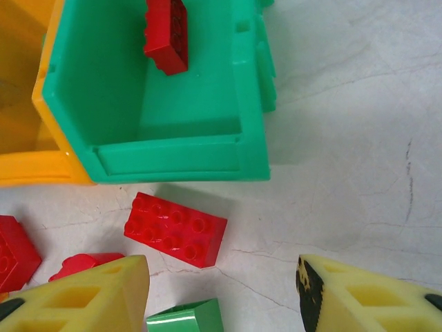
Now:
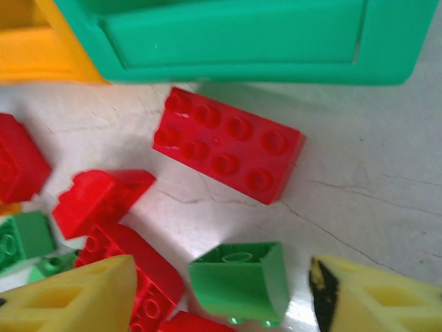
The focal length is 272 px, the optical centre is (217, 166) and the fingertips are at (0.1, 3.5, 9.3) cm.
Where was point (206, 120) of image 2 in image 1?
[160, 213]
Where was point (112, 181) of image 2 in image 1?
[94, 262]
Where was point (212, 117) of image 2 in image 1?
[163, 211]
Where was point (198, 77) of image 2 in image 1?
[155, 179]
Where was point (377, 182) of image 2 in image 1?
[272, 246]
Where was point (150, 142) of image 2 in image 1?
[123, 231]
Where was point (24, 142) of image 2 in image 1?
[21, 238]
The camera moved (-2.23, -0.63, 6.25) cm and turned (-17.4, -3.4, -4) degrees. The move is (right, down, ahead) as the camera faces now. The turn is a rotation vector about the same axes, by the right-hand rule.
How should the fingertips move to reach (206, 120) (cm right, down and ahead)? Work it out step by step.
In image 1: (160, 213)
Lens distortion: small
Without the rotation = (160, 213) rotated by (17.4, 3.4, 4) degrees = (177, 126)
Disparity in x = 177 − 206 = -29 px
Pixels from centre = 177 − 217 = -40 px
Depth = (focal length × move right − pixels from centre × move ahead) ÷ disparity = (272 × (-2.23) − (-40) × 6.25) ÷ (-29) = (-606.56 − (-250)) ÷ (-29) = -356.56 ÷ (-29) = 12.3 cm
Right of the camera = (x − centre x) × depth ÷ focal length = (206 − 217) × 12.3 ÷ 272 = -0.5 cm
Down from the camera = (y − centre y) × depth ÷ focal length = (120 − 166) × 12.3 ÷ 272 = -2.1 cm
From the fingertips = (right, down, depth) − fingertips = (-0.5, -2.1, 12.3) − (0.1, 3.5, 9.3) = (-0.6, -5.6, 3.0) cm
Between the fingers? no
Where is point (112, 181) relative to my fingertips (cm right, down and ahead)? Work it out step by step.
In image 1: (94, 262)
Lens distortion: small
Without the rotation = (94, 262) rotated by (17.4, 3.4, 4) degrees = (116, 167)
Disparity in y = 167 − 181 = -14 px
Pixels from centre = 167 − 166 = 1 px
Depth = (focal length × move down − pixels from centre × move ahead) ÷ disparity = (272 × (-0.63) − 1 × 6.25) ÷ (-14) = (-171.36 − 6.25) ÷ (-14) = -177.61 ÷ (-14) = 12.7 cm
Right of the camera = (x − centre x) × depth ÷ focal length = (112 − 217) × 12.7 ÷ 272 = -4.9 cm
Down from the camera = (y − centre y) × depth ÷ focal length = (181 − 166) × 12.7 ÷ 272 = 0.7 cm
From the fingertips = (right, down, depth) − fingertips = (-4.9, 0.7, 12.7) − (0.1, 3.5, 9.3) = (-5.0, -2.8, 3.4) cm
Between the fingers? no
